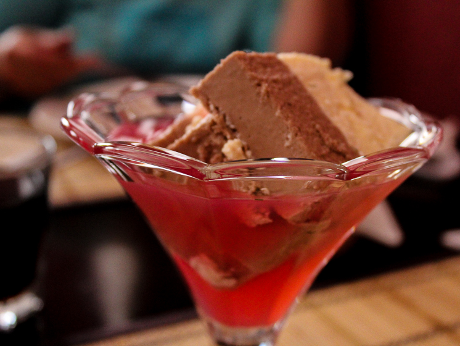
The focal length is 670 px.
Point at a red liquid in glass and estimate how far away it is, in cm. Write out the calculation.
Location: (246, 239)
Endpoints: (153, 227), (335, 249)
Size in the image = sqrt((335 - 153)^2 + (249 - 227)^2) = 183 px
Actual size: about 5.7 cm
Distance from the camera = focal length * actual size / size in the image = 670 * 5.7 / 183 = 20.9 cm
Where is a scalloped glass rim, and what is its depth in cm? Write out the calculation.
Location: (193, 168)
Endpoints: (61, 125), (431, 152)
Size in the image = sqrt((431 - 61)^2 + (152 - 125)^2) = 371 px
Actual size: about 10.7 cm
Distance from the camera = focal length * actual size / size in the image = 670 * 10.7 / 371 = 19.3 cm
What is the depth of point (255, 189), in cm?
18.8
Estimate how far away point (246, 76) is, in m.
0.203
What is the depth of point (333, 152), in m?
0.211
